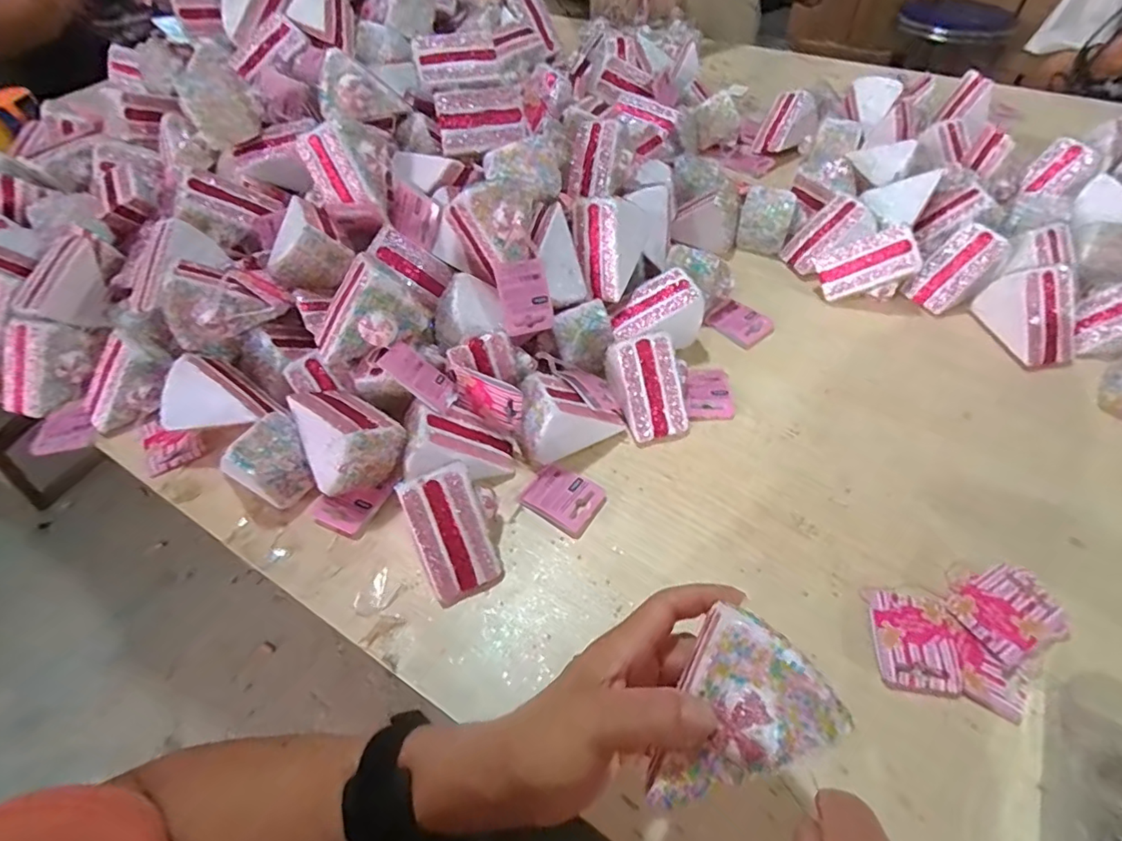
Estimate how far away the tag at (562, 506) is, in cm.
42.9
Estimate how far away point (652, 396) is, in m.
0.434
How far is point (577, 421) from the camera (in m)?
0.421
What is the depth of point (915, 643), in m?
0.356
